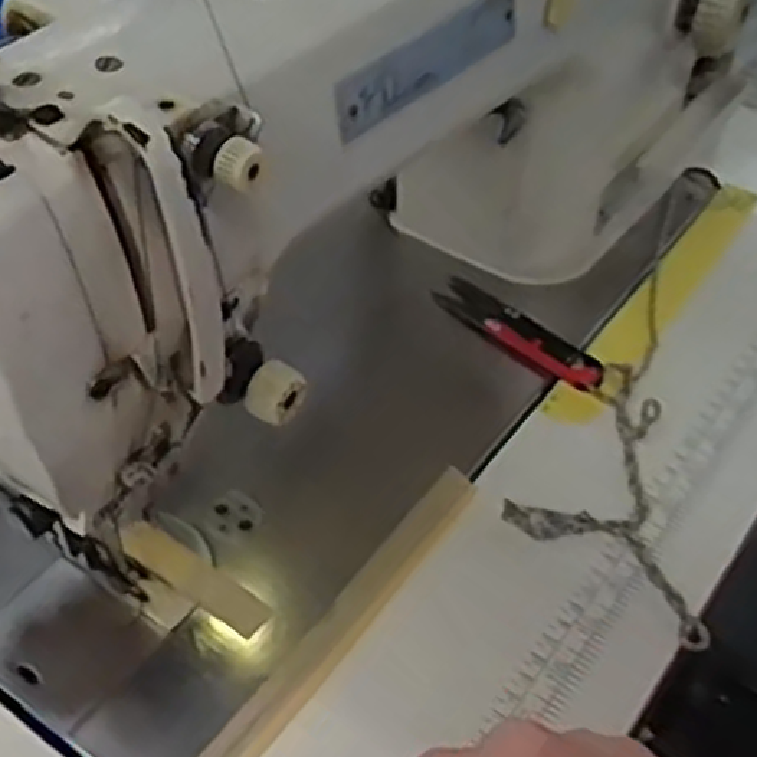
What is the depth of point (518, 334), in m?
0.545
